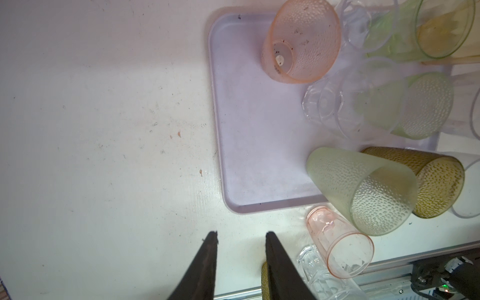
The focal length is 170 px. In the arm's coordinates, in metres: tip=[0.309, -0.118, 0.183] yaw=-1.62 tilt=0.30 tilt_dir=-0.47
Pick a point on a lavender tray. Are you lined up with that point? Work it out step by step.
Lavender tray: at (249, 155)
Going straight down, the gripper lands at: (224, 160)
Error right in the image ~ 0.039 m
Error up in the image ~ 0.006 m
Image right, in the arm's axes = (cos(yaw), sin(yaw)) = (cos(-1.62), sin(-1.62)) = (-0.049, -0.999)
Image up, in the arm's axes = (-sin(yaw), cos(yaw)) = (0.999, -0.049)
Move = error right * image right + error up * image up = 0.039 * (-0.049, -0.999) + 0.006 * (0.999, -0.049) = (0.004, -0.039) m
Goal = tip + move = (0.309, -0.118) + (0.004, -0.039) = (0.313, -0.157) m
Distance to move = sqrt(0.004**2 + (-0.039)**2) = 0.039 m
Lined up (within 0.02 m)? 0.039 >= 0.02, so no
